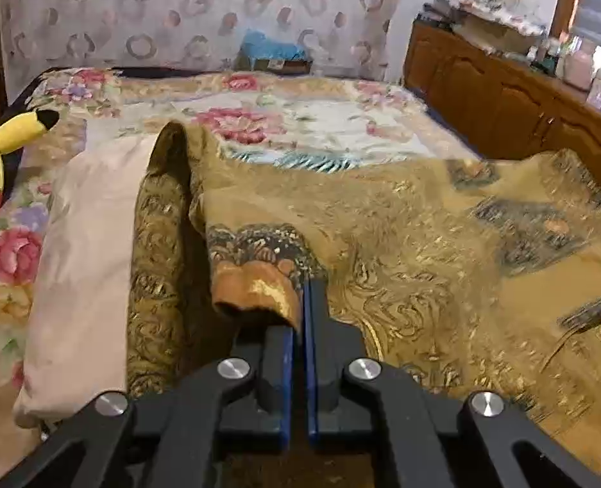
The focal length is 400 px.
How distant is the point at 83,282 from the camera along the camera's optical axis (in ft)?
0.707

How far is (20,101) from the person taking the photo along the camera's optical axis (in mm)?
921

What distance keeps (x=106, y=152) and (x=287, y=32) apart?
73.74 inches

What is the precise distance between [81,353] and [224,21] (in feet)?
6.479

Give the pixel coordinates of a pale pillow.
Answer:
(80,251)

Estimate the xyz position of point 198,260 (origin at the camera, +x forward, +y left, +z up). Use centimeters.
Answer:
(22.7, 6.0, -1.0)

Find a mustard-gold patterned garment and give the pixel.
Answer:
[433, 251]

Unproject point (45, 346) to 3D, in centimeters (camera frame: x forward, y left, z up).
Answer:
(18.5, 14.3, -6.3)

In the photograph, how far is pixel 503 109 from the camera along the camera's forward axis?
1.559m

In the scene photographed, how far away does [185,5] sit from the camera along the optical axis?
162.7 cm

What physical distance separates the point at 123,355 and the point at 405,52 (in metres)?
2.442

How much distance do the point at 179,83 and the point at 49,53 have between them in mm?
1011

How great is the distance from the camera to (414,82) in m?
2.175

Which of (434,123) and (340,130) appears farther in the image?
(434,123)

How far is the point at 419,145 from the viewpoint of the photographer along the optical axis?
1.150 meters

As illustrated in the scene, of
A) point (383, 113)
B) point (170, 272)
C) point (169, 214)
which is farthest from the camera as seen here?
point (383, 113)

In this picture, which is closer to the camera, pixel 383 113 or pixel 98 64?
pixel 383 113

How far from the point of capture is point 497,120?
5.294 feet

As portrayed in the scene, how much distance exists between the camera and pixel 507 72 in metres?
1.488
